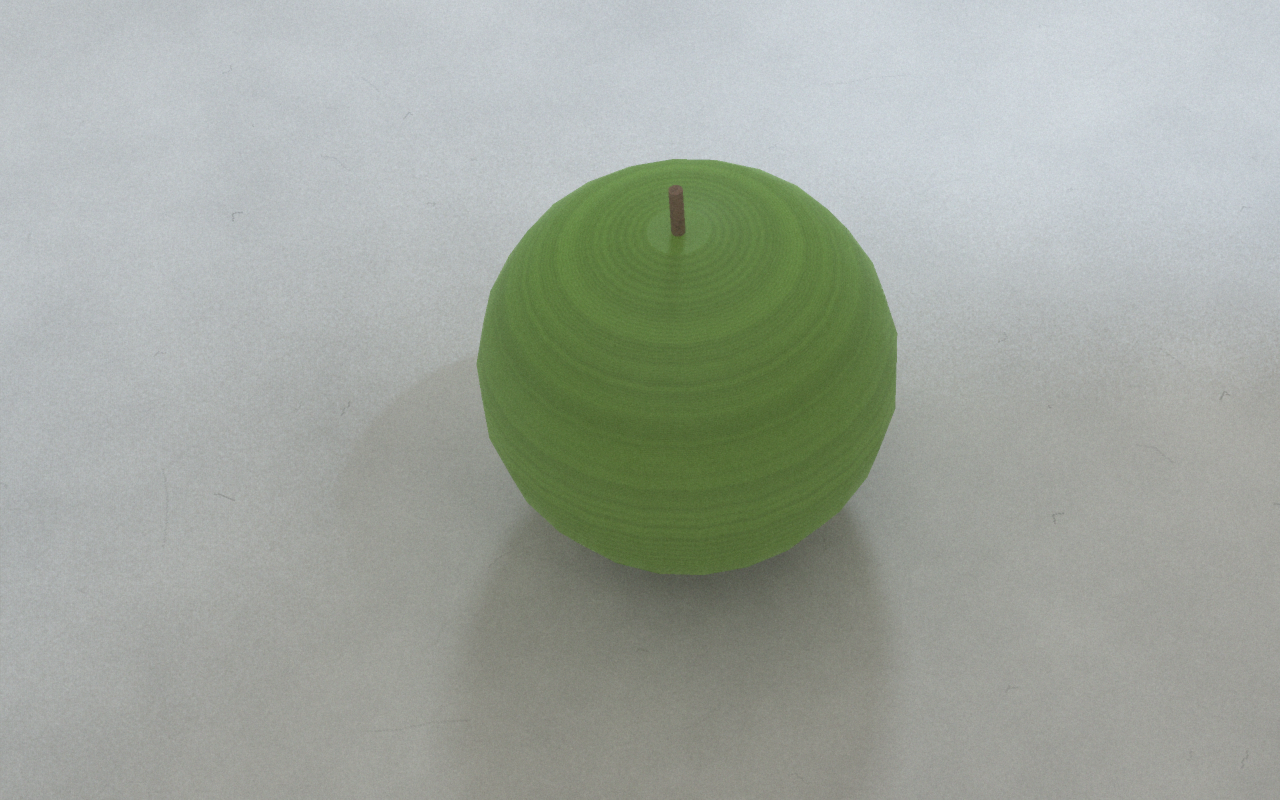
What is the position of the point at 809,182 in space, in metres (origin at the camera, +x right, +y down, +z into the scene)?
(0.036, -0.046, 0.584)

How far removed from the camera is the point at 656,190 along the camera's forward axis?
19.19 inches

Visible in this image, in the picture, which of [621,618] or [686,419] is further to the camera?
[621,618]

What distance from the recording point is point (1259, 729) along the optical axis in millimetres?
489

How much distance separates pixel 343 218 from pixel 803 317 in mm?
146

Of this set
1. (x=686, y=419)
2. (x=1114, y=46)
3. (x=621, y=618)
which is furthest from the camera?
(x=1114, y=46)

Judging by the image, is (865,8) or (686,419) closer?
(686,419)

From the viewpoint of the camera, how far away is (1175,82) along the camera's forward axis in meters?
0.598

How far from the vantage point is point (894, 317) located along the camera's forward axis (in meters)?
0.558

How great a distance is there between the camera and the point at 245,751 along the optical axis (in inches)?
19.64

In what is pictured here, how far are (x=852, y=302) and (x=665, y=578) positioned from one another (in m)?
0.070

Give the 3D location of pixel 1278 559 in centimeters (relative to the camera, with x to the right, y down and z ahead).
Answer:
(11.9, 3.0, 51.3)

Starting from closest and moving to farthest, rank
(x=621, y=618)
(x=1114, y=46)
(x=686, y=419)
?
1. (x=686, y=419)
2. (x=621, y=618)
3. (x=1114, y=46)

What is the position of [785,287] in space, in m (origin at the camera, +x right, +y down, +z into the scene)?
(0.025, -0.019, 0.475)

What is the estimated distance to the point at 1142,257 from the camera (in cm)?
56.5

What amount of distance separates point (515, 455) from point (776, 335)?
0.053 metres

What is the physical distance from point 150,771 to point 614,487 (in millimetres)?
101

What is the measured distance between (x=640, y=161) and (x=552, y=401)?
12.7 cm

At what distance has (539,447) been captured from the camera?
0.482 meters

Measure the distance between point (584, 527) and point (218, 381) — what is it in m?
0.106

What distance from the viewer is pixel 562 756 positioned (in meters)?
0.494

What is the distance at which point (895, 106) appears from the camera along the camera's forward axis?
0.598 m
